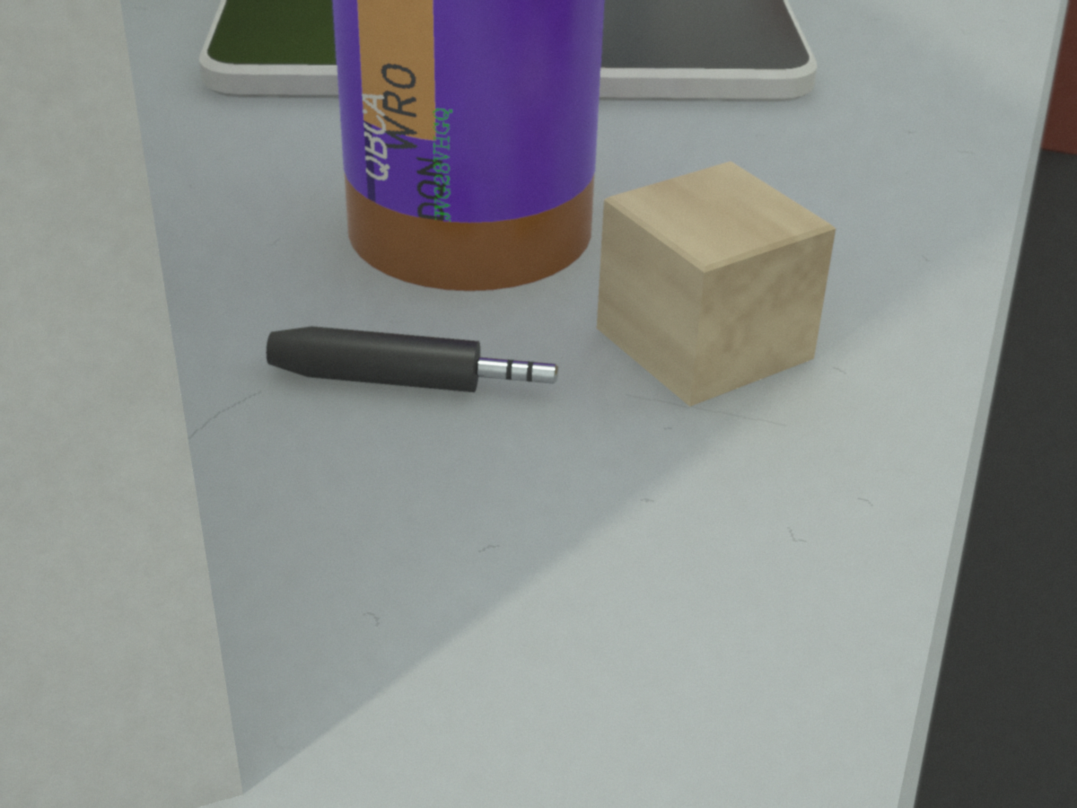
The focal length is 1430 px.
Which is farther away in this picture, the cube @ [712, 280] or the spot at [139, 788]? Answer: cube @ [712, 280]
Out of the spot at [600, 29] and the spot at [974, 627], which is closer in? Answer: spot at [600, 29]
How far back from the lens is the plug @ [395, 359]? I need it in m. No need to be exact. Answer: 0.24
